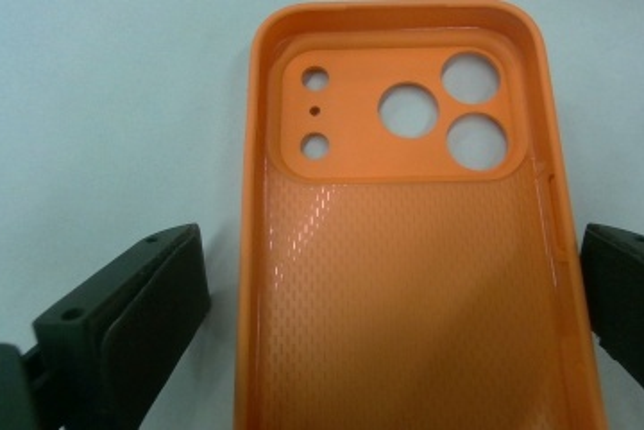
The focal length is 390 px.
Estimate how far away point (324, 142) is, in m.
0.096
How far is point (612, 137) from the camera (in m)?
0.107
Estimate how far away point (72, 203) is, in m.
0.102
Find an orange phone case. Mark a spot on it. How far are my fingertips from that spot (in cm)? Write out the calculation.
Where the fingertips would meet: at (384, 241), depth ≈ 11.4 cm
Orange phone case: at (412, 328), depth ≈ 8.5 cm
Forward = object depth - fingertip depth = 8.5 - 11.4 = -2.9 cm
Right of the fingertips ≈ 0.4 cm
Down from the fingertips ≈ 1.7 cm
Distance = √(forward² + right² + down²) = √((-2.9)² + 0.4² + 1.7²) = 3.4 cm
